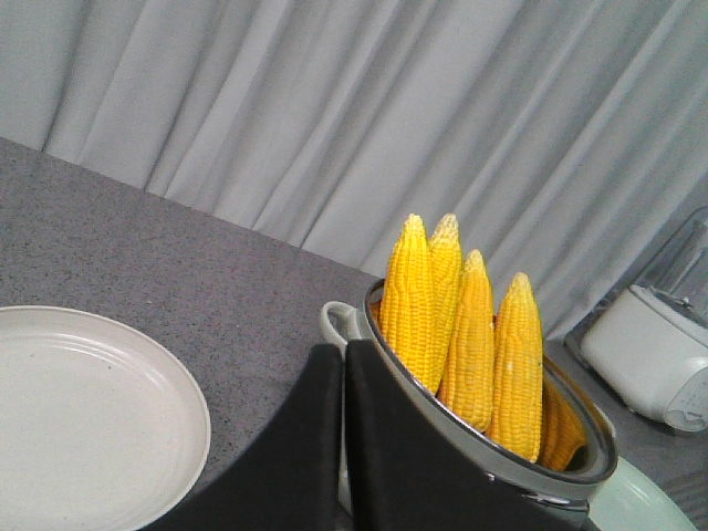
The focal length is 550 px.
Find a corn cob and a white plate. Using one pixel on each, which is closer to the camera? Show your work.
Corn cob: pixel (514, 428), depth ≈ 48.5 cm
White plate: pixel (106, 428), depth ≈ 37.8 cm
Compare the depths: 37.8 < 48.5
Closer: white plate
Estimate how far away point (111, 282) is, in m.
0.538
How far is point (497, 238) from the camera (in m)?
0.925
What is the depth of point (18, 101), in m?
0.669
